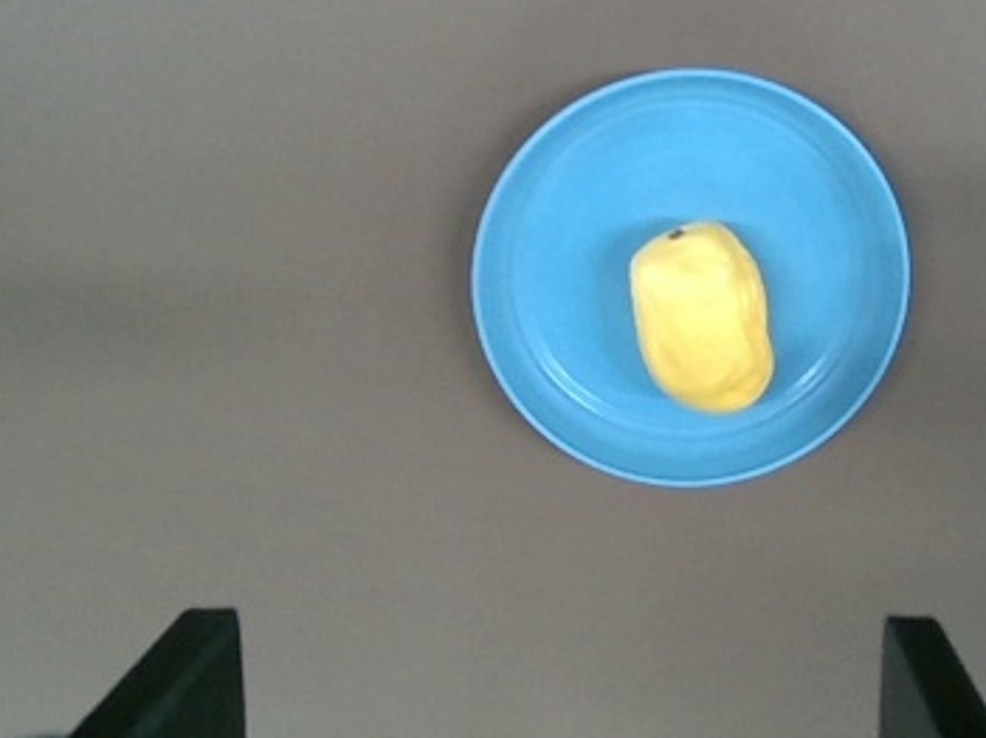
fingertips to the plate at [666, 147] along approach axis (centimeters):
34
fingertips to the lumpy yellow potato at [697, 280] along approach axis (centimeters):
31
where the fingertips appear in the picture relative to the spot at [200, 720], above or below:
above
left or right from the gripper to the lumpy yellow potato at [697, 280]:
right
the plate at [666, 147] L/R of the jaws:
right
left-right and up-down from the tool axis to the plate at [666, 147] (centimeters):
2 to the right, then 6 up
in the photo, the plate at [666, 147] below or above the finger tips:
above
